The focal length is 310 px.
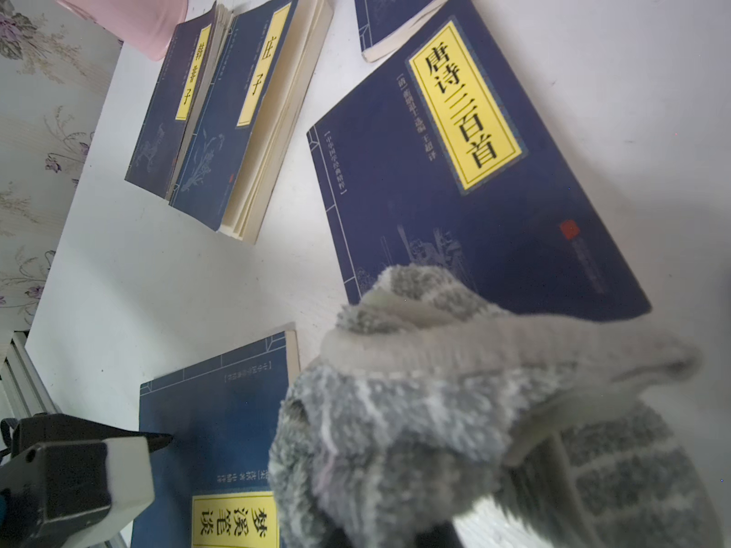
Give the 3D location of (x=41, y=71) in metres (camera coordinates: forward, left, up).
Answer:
(0.486, 0.477, 0.279)

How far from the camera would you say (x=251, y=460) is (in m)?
0.216

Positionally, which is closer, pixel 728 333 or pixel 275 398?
pixel 728 333

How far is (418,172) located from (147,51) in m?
0.432

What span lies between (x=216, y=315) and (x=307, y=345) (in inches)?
3.99

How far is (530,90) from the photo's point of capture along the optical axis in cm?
15.4

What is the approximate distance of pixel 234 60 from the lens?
0.961ft

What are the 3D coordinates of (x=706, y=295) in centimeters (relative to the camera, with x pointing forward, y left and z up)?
(10.9, -13.1, -0.8)

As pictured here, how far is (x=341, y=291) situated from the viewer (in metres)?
0.198

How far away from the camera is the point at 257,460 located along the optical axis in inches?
8.40

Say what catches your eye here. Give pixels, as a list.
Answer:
- grey fluffy cloth (447, 403)

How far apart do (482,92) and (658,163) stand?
0.281 ft

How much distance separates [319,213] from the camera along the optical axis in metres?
0.220

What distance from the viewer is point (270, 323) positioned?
22.9cm

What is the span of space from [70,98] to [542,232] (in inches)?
27.70

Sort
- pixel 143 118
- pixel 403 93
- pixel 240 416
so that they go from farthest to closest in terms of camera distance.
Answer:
1. pixel 143 118
2. pixel 240 416
3. pixel 403 93

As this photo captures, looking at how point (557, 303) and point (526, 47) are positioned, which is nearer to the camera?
point (557, 303)

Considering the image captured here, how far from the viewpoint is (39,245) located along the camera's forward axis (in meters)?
0.543
